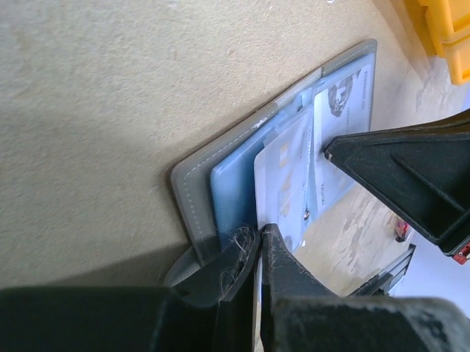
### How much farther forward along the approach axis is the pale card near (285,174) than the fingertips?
~2.4 centimeters

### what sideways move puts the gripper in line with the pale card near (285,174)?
right by 1.1 centimeters

